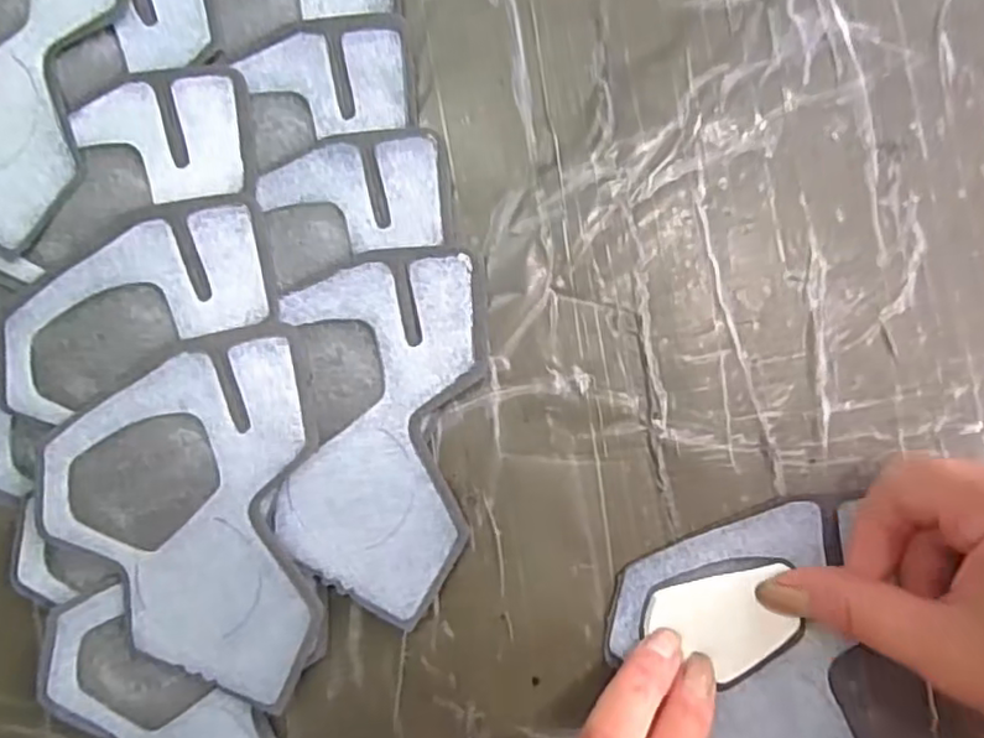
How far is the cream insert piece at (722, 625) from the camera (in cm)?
26.6
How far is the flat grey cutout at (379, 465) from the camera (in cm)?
27.5
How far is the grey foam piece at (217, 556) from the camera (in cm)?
27.4
